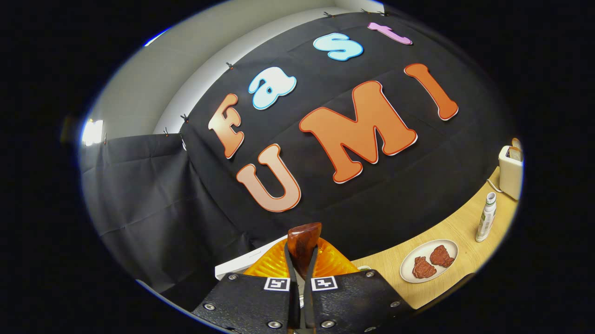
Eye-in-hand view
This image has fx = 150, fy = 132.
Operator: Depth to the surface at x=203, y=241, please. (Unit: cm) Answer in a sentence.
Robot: The depth is 60.3 cm.
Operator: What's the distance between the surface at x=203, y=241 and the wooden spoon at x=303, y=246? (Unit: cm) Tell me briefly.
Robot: roughly 82.2 cm
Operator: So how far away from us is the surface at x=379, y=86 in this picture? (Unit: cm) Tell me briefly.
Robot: Looks like 44.1 cm.
